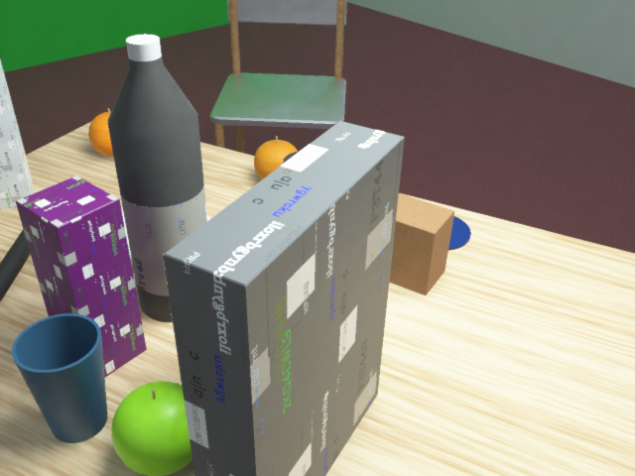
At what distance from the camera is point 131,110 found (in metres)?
0.60

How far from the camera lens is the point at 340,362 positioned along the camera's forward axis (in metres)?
0.52

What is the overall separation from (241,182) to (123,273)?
0.40m

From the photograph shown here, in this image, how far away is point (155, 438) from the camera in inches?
20.81

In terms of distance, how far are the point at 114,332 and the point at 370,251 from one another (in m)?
0.30

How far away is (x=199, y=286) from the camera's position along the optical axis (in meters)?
0.36

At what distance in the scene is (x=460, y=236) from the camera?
886mm

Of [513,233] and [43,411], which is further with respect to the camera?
[513,233]

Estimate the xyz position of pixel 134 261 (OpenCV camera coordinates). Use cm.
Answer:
(-20.1, 2.6, 70.8)

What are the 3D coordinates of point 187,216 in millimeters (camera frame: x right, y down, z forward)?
(-136, -22, 669)

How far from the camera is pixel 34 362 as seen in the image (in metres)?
0.58

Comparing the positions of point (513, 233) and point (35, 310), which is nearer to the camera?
point (35, 310)

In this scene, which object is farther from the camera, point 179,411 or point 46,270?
point 46,270

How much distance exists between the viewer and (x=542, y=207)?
2539 millimetres

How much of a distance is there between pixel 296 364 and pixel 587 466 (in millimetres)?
327

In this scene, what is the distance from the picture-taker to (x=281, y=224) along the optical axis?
38.6 centimetres

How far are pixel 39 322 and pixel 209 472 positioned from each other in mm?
230
